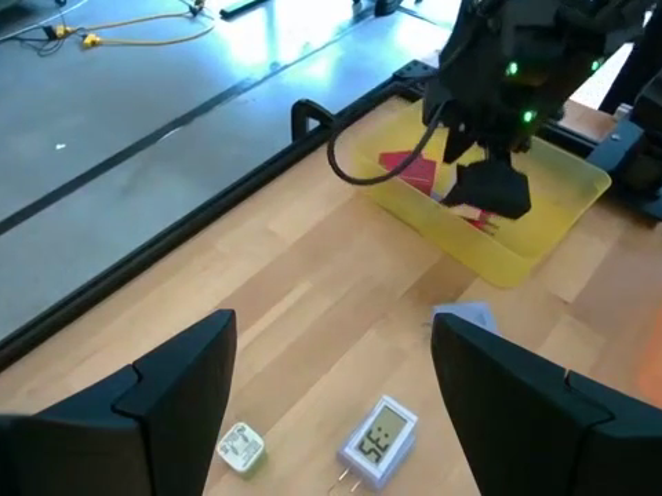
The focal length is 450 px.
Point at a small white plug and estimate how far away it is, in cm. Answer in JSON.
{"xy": [242, 444], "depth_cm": 37.1}
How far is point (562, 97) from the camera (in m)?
0.367
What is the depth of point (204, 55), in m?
2.460
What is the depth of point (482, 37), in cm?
32.5
